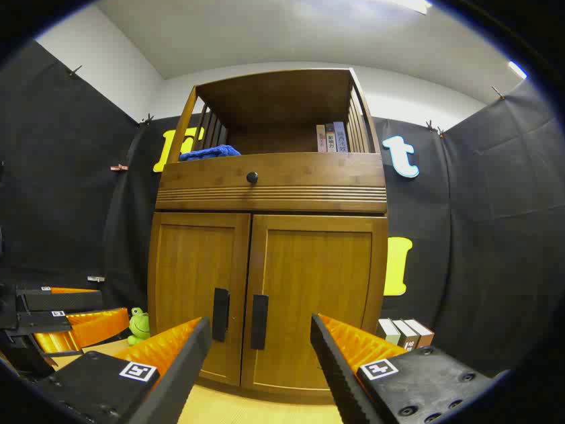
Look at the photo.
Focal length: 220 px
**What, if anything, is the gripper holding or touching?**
Nothing; the gripper is empty.

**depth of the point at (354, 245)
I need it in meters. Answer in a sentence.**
The distance from the camera to the point at (354, 245) is 0.396 meters.

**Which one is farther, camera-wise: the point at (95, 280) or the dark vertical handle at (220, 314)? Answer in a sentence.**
Between the point at (95, 280) and the dark vertical handle at (220, 314), the more distant from the lens is the point at (95, 280).

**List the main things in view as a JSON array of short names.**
["wooden cabinet", "drawer with round knob", "dark door handles", "books", "blue cloth-like item", "yellow letter shapes", "blue letter t", "black cloth", "clips", "green toy", "book-like or box-like items on the floor", "black and orange grippers", "ceiling light"]

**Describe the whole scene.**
A tall brown wooden cabinet with two doors, a drawer and an open shelf on top stands in front of black cloth hung along the walls. Books and a blue cloth-like item sit on the shelf, and large yellow and blue letter shapes hang on the cloth behind it. Black and orange robot grippers reach in from the lower part of the view, and a green toy sits on the floor to the left.

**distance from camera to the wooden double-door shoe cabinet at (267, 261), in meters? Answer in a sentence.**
The wooden double-door shoe cabinet at (267, 261) is at a depth of 0.417 meters.

